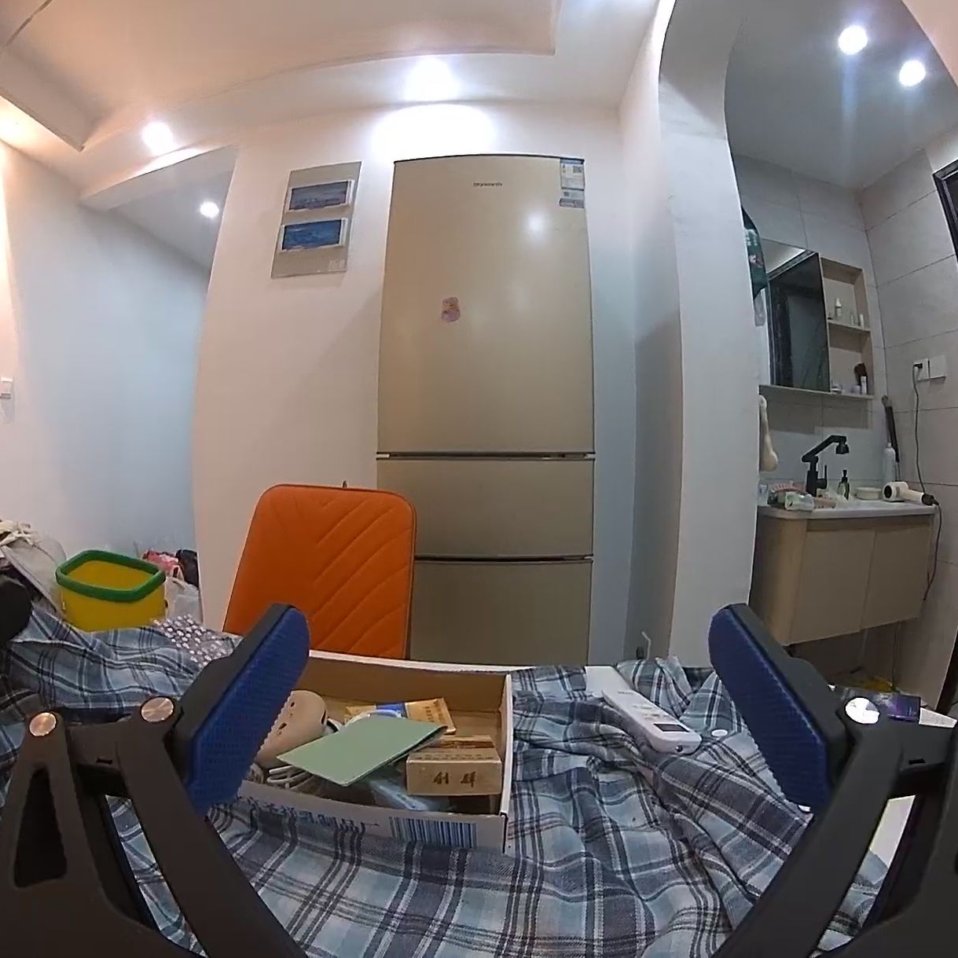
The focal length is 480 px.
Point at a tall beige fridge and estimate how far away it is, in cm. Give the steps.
Position in the image: (486, 342)
Edges: (379, 409), (592, 409)
Size in the image = 592 - 379 = 213 px
Actual size ~ 51.2 cm
Depth = focal length * actual size / size in the image = 480 * 51.2 / 213 = 115.4 cm
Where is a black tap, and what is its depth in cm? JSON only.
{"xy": [813, 456], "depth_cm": 158.0}
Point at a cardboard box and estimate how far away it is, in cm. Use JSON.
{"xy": [481, 700], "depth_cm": 39.1}
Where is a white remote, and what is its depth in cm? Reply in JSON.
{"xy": [656, 728], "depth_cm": 31.0}
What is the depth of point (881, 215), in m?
1.511
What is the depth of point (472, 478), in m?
1.135
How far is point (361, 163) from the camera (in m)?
1.621
